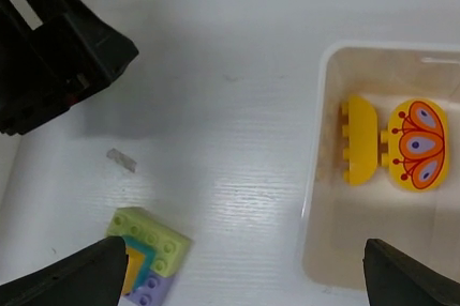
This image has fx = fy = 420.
Is the gripper's horizontal pixel coordinate smaller or larger than the yellow brick @ (359, 139)'s, when x is measured from the right edge of the camera image?
larger
If you faced the camera, which of your ears, left or right, would be farther from the yellow brick @ (359, 139)?
right
